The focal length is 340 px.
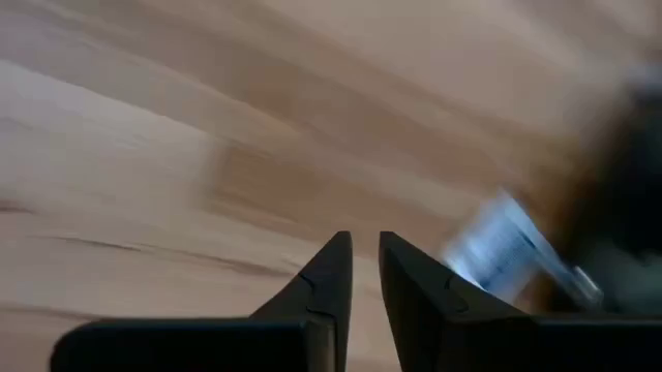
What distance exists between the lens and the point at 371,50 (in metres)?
0.143

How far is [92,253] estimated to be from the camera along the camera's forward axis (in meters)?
0.138

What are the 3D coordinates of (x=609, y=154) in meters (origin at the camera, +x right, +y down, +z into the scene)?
(0.154, -0.018, 0.189)

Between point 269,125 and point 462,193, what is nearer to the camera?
point 269,125

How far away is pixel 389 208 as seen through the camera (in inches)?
6.49

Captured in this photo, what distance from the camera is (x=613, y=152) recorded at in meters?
0.189

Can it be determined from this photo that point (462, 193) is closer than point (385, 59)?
No

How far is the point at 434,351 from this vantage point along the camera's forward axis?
6.2 cm

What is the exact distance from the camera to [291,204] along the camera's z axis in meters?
0.153

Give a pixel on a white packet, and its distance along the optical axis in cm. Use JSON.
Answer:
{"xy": [507, 253], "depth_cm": 18.9}

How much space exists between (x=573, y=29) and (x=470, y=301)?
0.549 ft

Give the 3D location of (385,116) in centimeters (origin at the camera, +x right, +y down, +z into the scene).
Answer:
(2.1, -3.2, 15.2)

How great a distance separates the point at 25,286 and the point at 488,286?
8.76 inches

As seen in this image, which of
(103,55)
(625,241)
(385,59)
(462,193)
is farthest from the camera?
(625,241)

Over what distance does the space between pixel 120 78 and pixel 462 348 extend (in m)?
0.140

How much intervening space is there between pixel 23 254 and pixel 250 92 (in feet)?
0.365

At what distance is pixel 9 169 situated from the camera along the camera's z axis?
0.124 meters

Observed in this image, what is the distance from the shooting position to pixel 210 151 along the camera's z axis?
138mm
